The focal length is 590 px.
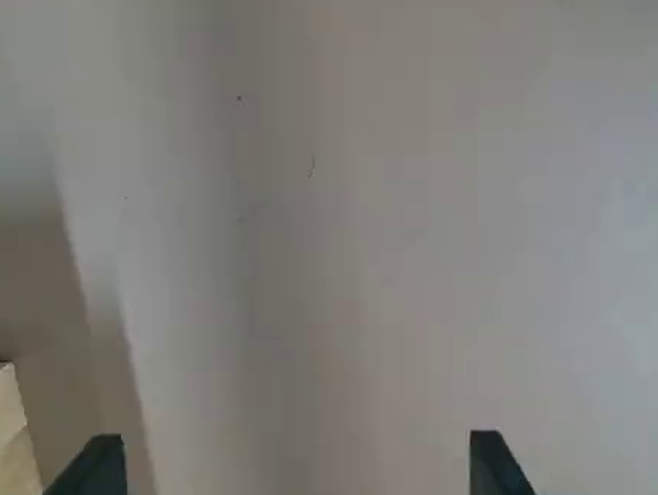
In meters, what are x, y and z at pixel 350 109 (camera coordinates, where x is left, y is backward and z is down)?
(-0.020, -0.564, -0.134)

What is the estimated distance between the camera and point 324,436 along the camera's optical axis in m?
0.639

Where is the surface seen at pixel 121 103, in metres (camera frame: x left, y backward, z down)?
(0.206, -0.578, -0.143)

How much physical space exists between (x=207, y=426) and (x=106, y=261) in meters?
0.209

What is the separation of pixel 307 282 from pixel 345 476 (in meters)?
0.223

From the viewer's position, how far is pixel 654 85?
540 millimetres

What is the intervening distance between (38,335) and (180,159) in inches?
9.94

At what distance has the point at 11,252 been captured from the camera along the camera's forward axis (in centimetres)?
61.9

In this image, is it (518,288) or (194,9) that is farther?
(518,288)

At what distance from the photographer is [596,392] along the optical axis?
60.8 centimetres

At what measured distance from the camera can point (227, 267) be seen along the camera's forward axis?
606 mm

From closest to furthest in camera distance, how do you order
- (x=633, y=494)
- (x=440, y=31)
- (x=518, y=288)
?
1. (x=440, y=31)
2. (x=518, y=288)
3. (x=633, y=494)

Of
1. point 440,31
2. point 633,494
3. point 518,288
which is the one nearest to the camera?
point 440,31

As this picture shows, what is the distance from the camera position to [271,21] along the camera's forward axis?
552 mm

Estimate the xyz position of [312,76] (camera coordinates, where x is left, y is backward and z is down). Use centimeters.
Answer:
(1.6, -56.0, -16.5)

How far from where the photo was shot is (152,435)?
0.653 metres

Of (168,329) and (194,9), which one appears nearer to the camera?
(194,9)

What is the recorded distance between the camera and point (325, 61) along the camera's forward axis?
556mm

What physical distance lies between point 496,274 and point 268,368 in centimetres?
25.7

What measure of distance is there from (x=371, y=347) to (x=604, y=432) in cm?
26.2

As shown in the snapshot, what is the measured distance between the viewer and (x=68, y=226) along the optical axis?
609 mm

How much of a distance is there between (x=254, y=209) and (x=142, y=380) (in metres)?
0.228

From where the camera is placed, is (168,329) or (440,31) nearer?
(440,31)
